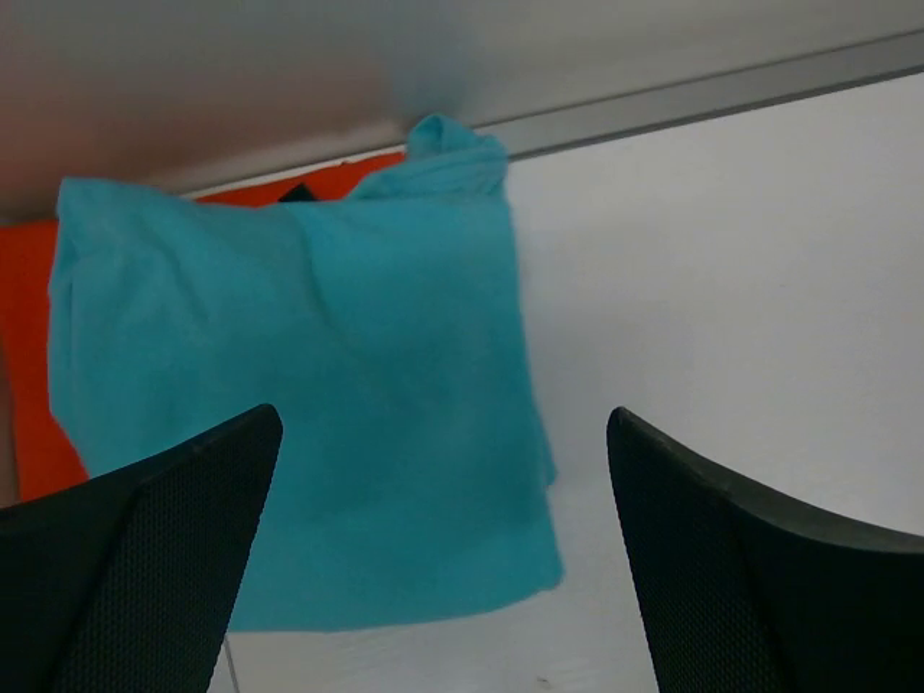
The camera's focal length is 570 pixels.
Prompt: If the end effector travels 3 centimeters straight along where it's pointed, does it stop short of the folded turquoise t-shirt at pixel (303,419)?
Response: yes

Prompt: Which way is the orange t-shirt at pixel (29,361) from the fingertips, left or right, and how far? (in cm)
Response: Maybe 20.9 centimeters left.

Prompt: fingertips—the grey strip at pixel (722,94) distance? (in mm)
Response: Around 290 millimeters to the grey strip at pixel (722,94).

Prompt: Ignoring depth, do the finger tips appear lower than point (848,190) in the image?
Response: Yes.

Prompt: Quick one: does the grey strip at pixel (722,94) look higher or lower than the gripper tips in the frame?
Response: The grey strip at pixel (722,94) is higher in the frame.

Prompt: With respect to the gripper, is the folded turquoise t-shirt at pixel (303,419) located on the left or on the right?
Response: From what I can see, left.

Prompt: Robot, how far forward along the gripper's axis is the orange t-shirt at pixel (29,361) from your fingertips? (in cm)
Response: About 8.9 centimeters along the axis.

